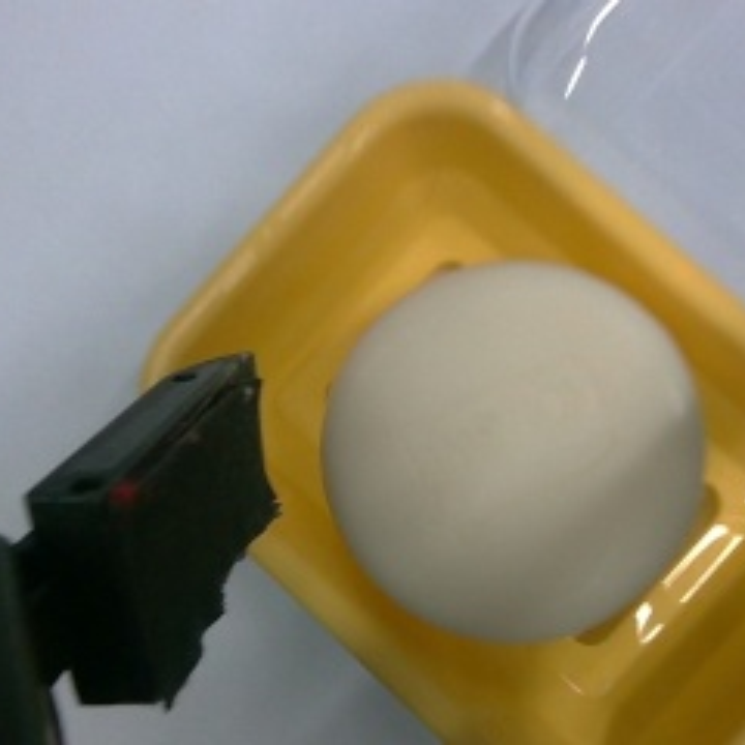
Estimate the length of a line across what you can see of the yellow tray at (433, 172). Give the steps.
True span: about 9.7 cm
Opposite edges: (359, 657), (706, 276)
Apparent span = sqrt((706 - 359)^2 + (657 - 276)^2) = 515 px
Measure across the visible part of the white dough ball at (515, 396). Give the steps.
True span: about 6.0 cm
Opposite edges: (515, 262), (515, 641)
Apparent span = 641 - 262 = 379 px
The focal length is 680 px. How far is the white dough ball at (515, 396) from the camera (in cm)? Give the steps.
Depth = focal length * true span / apparent span = 680 * 6.0 / 379 = 10.8 cm
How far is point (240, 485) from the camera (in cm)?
8.8
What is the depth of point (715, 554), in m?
0.142
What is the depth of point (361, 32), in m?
0.165
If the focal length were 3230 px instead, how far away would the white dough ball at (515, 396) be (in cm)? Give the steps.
Depth = focal length * true span / apparent span = 3230 * 6.0 / 379 = 51.1 cm
